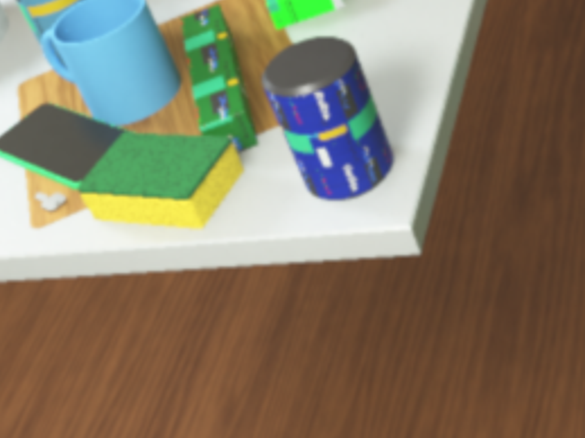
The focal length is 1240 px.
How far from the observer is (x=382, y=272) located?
85.73 inches

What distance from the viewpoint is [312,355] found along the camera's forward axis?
208.1 centimetres

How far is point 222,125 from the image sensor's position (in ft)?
3.403

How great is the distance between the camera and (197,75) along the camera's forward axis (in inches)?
43.44

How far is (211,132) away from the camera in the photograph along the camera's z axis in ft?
3.410

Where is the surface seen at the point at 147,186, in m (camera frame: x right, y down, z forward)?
(-0.115, -0.026, 0.996)

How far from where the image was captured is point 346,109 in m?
0.908

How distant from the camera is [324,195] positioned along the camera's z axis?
0.957m

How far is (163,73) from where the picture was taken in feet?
3.767

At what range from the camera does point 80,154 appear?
3.687 feet
